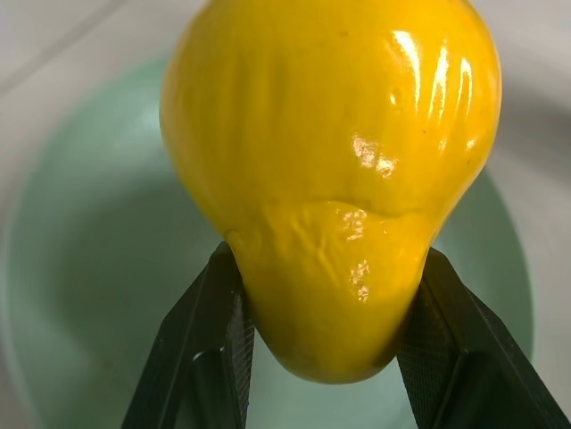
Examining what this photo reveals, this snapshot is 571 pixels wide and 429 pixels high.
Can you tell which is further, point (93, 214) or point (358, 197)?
point (93, 214)

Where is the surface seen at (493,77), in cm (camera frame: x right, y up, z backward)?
(4.0, 2.7, -6.7)

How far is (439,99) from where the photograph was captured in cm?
6.0

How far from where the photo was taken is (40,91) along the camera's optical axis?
0.516ft

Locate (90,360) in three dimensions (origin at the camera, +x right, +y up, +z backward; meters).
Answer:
(-0.062, -0.046, -0.111)

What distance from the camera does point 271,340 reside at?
0.073m

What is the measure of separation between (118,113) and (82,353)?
0.093 meters

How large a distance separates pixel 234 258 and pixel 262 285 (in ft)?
0.036

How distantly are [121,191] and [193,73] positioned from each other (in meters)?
0.092

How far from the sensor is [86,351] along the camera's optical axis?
11.2 centimetres

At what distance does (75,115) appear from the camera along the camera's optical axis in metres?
0.135

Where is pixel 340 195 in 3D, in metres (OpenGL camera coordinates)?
(0.009, 0.003, -0.060)

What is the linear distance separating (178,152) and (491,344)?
0.066 metres

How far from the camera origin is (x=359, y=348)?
0.067 meters

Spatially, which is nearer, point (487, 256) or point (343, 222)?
point (343, 222)

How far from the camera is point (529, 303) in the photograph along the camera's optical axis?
0.146 metres

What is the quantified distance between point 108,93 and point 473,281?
17.2 cm

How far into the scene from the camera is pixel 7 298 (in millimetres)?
108

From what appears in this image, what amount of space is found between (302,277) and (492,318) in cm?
3.6

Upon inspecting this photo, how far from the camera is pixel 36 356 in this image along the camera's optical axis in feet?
0.345

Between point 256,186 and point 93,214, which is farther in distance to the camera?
point 93,214
